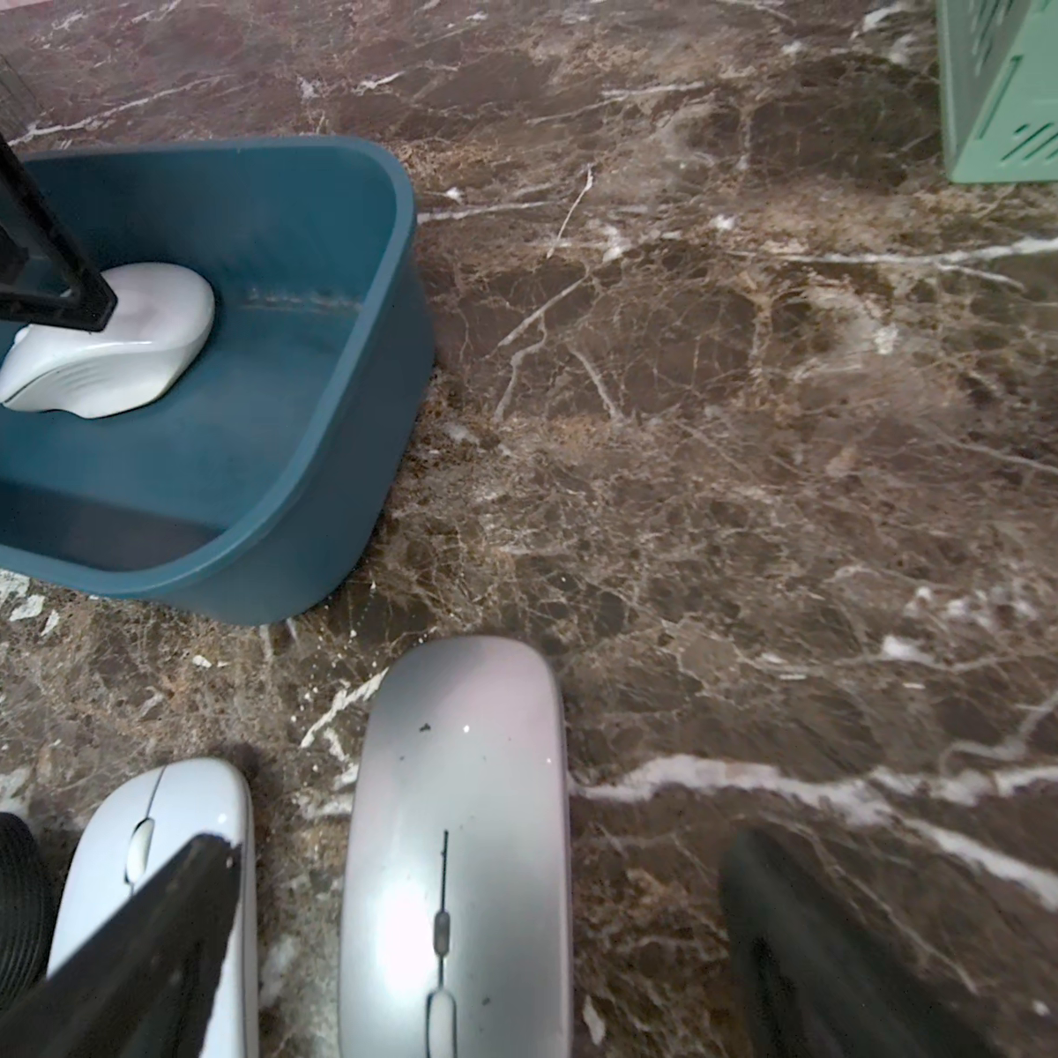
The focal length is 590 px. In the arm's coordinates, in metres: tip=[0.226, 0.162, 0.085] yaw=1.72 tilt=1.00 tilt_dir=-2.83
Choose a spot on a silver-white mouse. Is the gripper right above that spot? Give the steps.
Silver-white mouse: at (455, 897)
Spot straight below the gripper: (529, 876)
Error right in the image ~ -0.017 m
Error up in the image ~ -0.005 m
Image right, in the arm's axes = (cos(yaw), sin(yaw)) = (cos(1.72), sin(1.72)) = (-0.149, 0.989)
Image up, in the arm's axes = (-sin(yaw), cos(yaw)) = (-0.989, -0.149)
Move = error right * image right + error up * image up = -0.017 * (-0.149, 0.989) + (-0.005) * (-0.989, -0.149) = (0.007, -0.016) m
New position = tip + move = (0.226, 0.162) + (0.007, -0.016) = (0.233, 0.146) m
Length of the move = sqrt(0.007**2 + (-0.016)**2) = 0.017 m
Lined up (within 0.02 m)? 0.017 < 0.02, so yes
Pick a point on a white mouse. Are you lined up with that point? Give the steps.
White mouse: at (79, 372)
Spot straight below the gripper: (529, 876)
Error right in the image ~ -0.188 m
Error up in the image ~ 0.181 m
Image right, in the arm's axes = (cos(yaw), sin(yaw)) = (cos(1.72), sin(1.72)) = (-0.149, 0.989)
Image up, in the arm's axes = (-sin(yaw), cos(yaw)) = (-0.989, -0.149)
Move = error right * image right + error up * image up = -0.188 * (-0.149, 0.989) + 0.181 * (-0.989, -0.149) = (-0.151, -0.213) m
New position = tip + move = (0.226, 0.162) + (-0.151, -0.213) = (0.075, -0.051) m
Length of the move = sqrt((-0.151)**2 + (-0.213)**2) = 0.261 m
Lined up (within 0.02 m)? 0.261 >= 0.02, so no
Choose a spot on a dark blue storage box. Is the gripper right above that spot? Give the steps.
Dark blue storage box: at (208, 501)
Spot straight below the gripper: (529, 876)
Error right in the image ~ -0.127 m
Error up in the image ~ 0.124 m
Image right, in the arm's axes = (cos(yaw), sin(yaw)) = (cos(1.72), sin(1.72)) = (-0.149, 0.989)
Image up, in the arm's axes = (-sin(yaw), cos(yaw)) = (-0.989, -0.149)
Move = error right * image right + error up * image up = -0.127 * (-0.149, 0.989) + 0.124 * (-0.989, -0.149) = (-0.104, -0.144) m
New position = tip + move = (0.226, 0.162) + (-0.104, -0.144) = (0.122, 0.018) m
Length of the move = sqrt((-0.104)**2 + (-0.144)**2) = 0.178 m
Lined up (within 0.02 m)? 0.178 >= 0.02, so no
